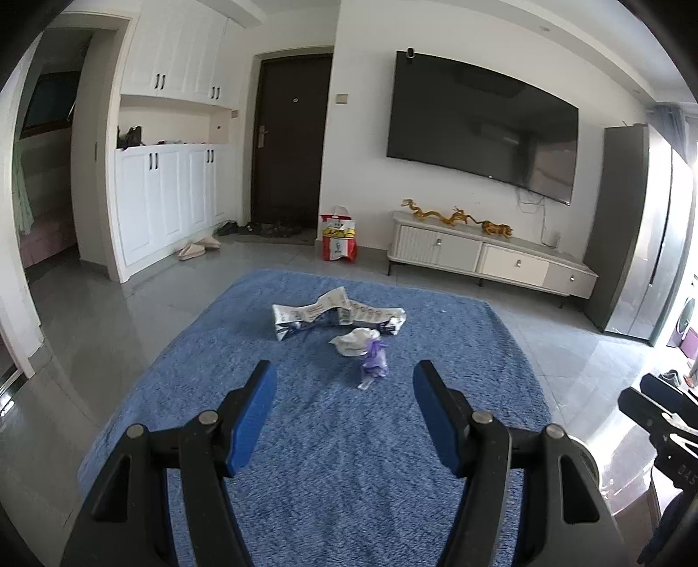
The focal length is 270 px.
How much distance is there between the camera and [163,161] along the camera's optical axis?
1560 mm

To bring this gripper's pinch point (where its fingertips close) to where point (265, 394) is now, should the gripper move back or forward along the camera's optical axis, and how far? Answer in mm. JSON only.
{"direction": "back", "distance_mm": 35}

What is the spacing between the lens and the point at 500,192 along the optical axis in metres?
1.701

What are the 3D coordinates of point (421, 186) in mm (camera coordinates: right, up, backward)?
(561, 799, -1814)

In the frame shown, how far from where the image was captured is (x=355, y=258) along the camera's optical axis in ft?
6.775

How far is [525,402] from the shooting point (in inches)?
12.29

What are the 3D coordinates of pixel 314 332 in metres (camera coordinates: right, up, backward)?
(-0.051, -0.064, -0.441)

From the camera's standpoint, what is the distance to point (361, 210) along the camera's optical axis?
2.014 meters

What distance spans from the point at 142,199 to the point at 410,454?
219.0 cm

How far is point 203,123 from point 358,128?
5.654ft

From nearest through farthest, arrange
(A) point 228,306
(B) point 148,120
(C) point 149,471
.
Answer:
(C) point 149,471
(A) point 228,306
(B) point 148,120

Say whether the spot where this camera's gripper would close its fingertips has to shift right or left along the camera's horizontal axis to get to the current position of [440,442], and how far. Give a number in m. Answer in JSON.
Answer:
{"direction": "right", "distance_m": 0.032}

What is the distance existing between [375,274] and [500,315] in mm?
901

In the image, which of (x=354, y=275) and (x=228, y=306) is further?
(x=354, y=275)

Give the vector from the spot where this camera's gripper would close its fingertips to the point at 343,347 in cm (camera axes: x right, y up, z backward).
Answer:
(-0.3, -4.5, -26.4)

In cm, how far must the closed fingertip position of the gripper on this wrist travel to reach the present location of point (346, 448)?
18.5

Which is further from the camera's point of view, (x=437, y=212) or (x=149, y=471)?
(x=437, y=212)

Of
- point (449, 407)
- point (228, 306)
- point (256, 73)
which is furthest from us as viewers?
point (256, 73)

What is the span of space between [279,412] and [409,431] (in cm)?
15.6

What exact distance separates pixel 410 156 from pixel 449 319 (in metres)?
1.597

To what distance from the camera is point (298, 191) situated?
2656 mm

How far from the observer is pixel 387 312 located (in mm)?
464

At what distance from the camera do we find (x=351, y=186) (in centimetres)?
194.7

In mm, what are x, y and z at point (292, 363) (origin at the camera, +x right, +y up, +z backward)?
(-77, -99, -373)

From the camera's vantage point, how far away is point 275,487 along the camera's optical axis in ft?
0.674

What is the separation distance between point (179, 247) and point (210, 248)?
31.0 centimetres

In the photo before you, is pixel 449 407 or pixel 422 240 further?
pixel 422 240
